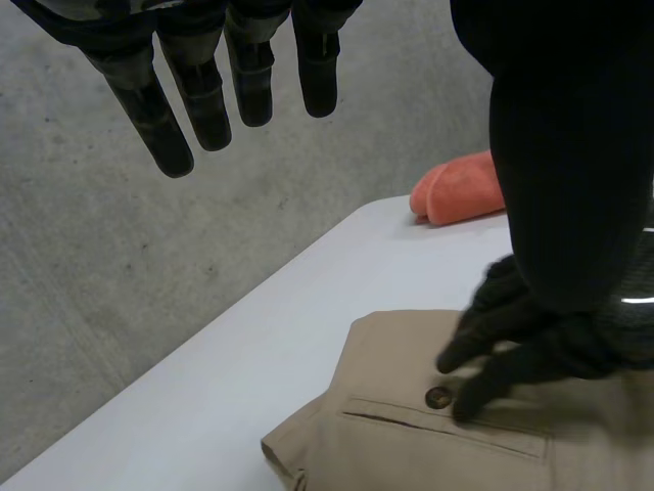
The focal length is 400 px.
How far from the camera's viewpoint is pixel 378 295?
520mm

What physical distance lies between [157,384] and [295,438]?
1.076ft

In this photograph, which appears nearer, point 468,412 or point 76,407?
point 468,412

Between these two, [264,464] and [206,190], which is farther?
[206,190]

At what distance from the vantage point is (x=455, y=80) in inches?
52.87

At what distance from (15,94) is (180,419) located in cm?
47.1

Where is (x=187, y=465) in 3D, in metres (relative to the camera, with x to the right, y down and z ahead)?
(-0.132, 0.203, 0.373)

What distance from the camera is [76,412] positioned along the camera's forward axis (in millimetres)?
552

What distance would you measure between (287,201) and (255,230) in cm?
10.1

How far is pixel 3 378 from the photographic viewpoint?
1.642ft

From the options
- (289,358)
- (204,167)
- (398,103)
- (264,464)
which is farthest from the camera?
(398,103)

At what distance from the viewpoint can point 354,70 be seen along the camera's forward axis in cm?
99.2

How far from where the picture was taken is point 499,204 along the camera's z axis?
576mm

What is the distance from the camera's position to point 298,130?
85.9cm

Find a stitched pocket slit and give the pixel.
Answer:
(450,431)

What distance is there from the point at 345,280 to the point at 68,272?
392 mm

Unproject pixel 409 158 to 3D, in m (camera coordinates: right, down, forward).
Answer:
(0.230, -0.258, 1.136)

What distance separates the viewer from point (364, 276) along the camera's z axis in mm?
592
